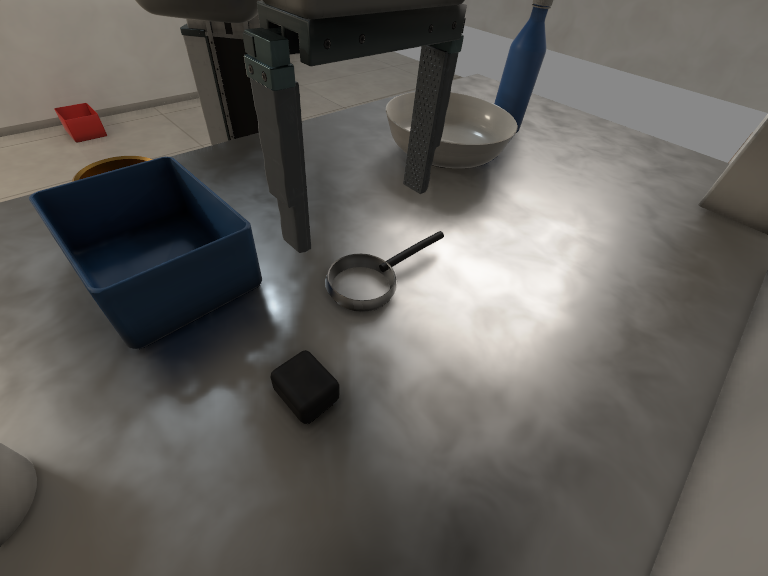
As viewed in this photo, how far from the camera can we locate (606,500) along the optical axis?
11.27 inches

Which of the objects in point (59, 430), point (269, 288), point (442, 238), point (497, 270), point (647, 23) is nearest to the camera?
point (59, 430)

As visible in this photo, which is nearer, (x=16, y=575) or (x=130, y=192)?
(x=16, y=575)

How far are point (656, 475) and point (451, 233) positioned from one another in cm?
33.3

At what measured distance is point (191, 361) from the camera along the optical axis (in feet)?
1.116

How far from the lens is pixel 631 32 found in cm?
436.5

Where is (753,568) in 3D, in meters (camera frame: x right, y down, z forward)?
(0.182, 0.138, 0.183)

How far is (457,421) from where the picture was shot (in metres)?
0.321

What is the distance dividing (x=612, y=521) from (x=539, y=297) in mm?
228

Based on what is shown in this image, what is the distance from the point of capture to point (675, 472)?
1.003 ft

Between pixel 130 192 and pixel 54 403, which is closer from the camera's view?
pixel 54 403

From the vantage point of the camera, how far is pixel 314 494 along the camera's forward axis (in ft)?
0.895

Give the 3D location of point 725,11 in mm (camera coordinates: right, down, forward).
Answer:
(3468, -2808, 3775)

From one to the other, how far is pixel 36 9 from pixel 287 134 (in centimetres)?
307.1

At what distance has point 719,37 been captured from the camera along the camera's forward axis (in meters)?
3.886

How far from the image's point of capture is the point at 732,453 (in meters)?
0.270

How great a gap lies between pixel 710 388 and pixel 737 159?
1.335 feet

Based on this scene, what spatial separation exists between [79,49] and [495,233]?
307.6 cm

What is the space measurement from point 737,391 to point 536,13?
63.2 cm

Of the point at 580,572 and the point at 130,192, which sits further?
the point at 130,192

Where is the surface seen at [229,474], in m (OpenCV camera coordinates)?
(-0.115, 0.139, 0.277)

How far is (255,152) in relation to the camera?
2.036 ft

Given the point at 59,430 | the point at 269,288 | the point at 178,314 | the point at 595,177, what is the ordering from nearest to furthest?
the point at 59,430
the point at 178,314
the point at 269,288
the point at 595,177
